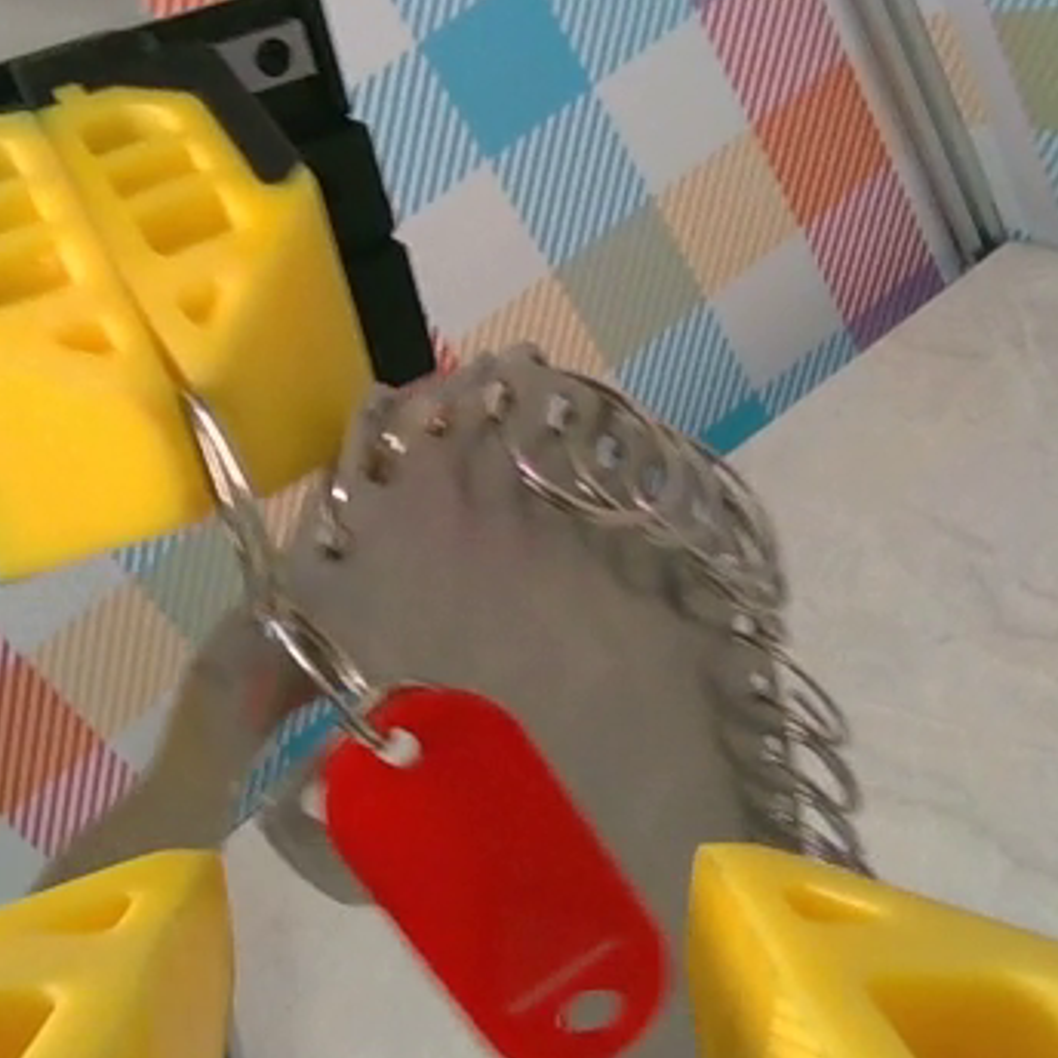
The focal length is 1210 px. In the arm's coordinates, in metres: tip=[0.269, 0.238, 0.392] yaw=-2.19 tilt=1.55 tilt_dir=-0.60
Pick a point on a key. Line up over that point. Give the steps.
Key: pixel (496, 881)
Going straight down, the gripper lands: below the image
Gap right in the image ≈ -0.006 m
Gap up in the image ≈ 0.023 m
Image right, in the arm's axes = (cos(yaw), sin(yaw)) = (cos(-2.19), sin(-2.19)) = (-0.580, -0.814)
Image up, in the arm's axes = (-sin(yaw), cos(yaw)) = (0.814, -0.580)
Move = gap right · image right + gap up · image up = -0.006 · (-0.580, -0.814) + 0.023 · (0.814, -0.580) = (0.022, -0.008) m
Goal = tip + move = (0.269, 0.238) + (0.022, -0.008) = (0.291, 0.230) m
Length of the move = √(0.022² + (-0.008)²) = 0.023 m
Lined up before the move (within 0.02 m)? 0.023 ≥ 0.02, so no
